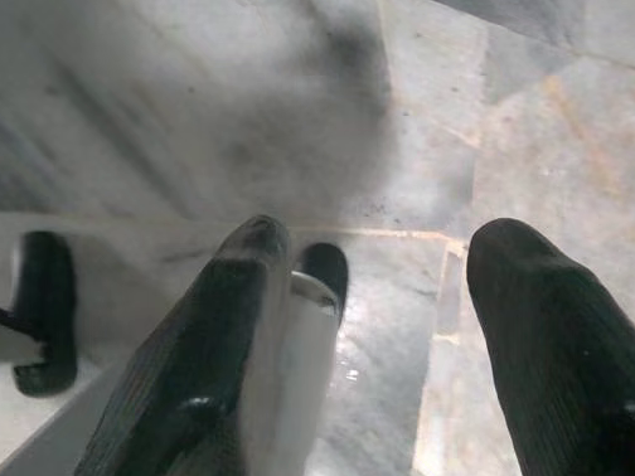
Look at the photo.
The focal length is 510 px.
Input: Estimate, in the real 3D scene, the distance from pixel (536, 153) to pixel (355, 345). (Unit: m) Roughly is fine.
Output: 0.33 meters
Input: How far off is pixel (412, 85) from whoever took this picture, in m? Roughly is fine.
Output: 0.62 meters
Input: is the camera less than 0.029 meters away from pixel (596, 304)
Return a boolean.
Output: false
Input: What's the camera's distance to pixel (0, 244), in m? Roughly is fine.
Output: 0.64 meters
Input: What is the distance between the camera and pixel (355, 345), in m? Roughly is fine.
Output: 0.64 meters
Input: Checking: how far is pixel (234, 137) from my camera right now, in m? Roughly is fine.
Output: 0.63 meters
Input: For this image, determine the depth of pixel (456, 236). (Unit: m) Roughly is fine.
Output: 0.63 meters
